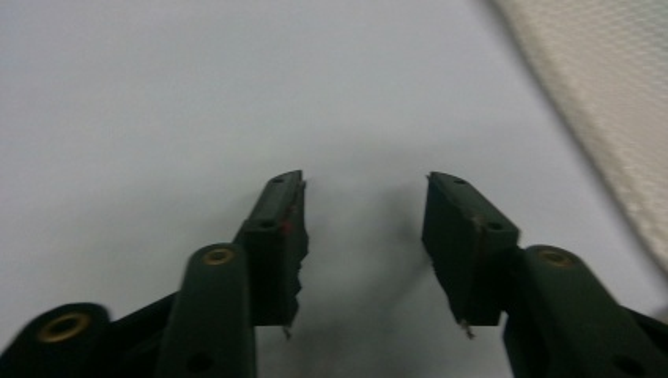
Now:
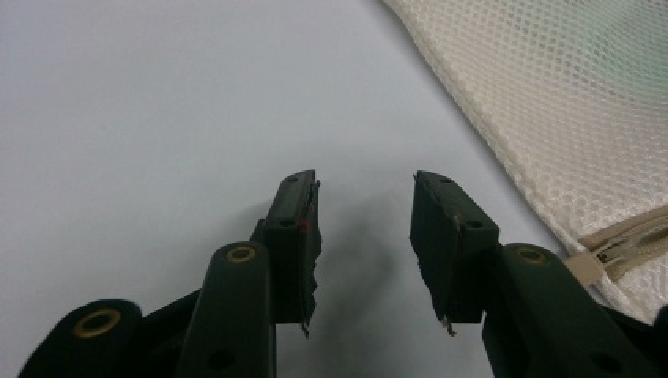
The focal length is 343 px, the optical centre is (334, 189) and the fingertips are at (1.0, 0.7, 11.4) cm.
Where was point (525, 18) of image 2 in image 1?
[661, 19]
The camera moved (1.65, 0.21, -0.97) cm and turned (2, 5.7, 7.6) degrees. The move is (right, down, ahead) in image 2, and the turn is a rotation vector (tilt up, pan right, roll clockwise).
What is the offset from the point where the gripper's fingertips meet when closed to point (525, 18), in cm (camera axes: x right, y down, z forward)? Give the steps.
Same point in image 1: (661, 19)
Lens distortion: small
Without the rotation = (661, 19) rotated by (-2, -5.7, -7.6) degrees = (575, 11)
Parallax in x = 575 − 525 = 50 px
Pixels from centre = 575 − 334 = 241 px
Depth = (focal length × move right − pixels from centre × move ahead) / parallax = (343 × 1.65 − 241 × (-0.97)) / 50 = (565.95 − (-233.77)) / 50 = 799.72 / 50 = 16.0 cm
Right of the camera ≈ 9.0 cm
Down from the camera ≈ -8.1 cm
Offset = (right, down, depth) − fingertips = (9.0, -8.1, 16.0) − (1.0, 0.7, 11.4) = (8.0, -8.8, 4.6) cm
Between the fingers? no
